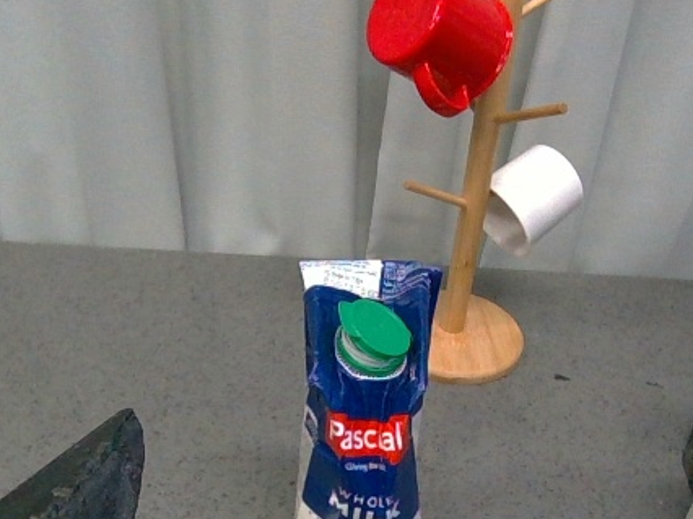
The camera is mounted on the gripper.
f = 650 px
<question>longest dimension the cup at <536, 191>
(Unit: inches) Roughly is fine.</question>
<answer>4 inches</answer>
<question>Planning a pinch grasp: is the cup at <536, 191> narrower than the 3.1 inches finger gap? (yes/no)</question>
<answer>yes</answer>
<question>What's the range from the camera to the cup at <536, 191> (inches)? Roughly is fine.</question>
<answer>20 inches</answer>
